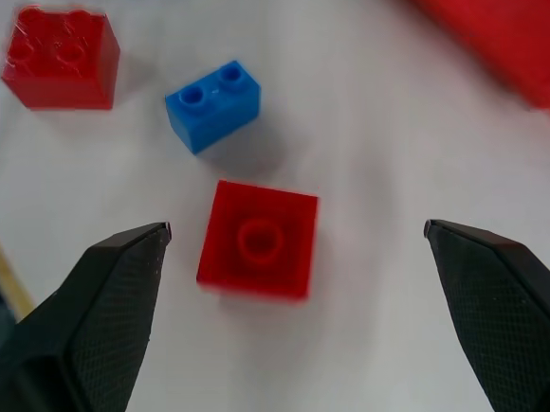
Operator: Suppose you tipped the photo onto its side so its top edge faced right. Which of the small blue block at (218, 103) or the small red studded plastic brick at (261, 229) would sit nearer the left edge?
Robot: the small red studded plastic brick
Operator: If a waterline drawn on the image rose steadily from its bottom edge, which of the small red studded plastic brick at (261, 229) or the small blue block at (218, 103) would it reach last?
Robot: the small blue block
